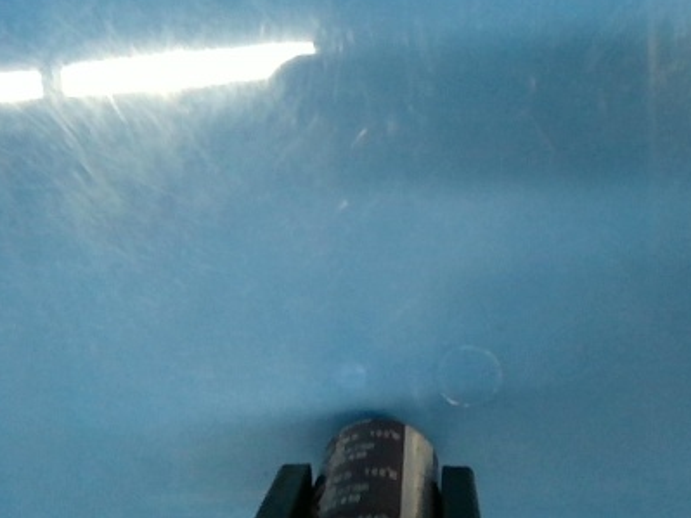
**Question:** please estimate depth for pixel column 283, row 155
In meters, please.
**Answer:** approximately 0.156 m

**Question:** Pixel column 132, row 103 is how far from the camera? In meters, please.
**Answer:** approximately 0.157 m

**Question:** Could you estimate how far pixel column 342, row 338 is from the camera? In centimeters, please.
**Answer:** approximately 16.6 cm

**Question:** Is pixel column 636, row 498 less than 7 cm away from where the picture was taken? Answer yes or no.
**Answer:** no

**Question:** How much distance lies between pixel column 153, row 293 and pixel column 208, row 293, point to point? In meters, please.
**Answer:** approximately 0.014 m

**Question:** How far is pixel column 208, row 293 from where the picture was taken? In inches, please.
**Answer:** approximately 6.5 in

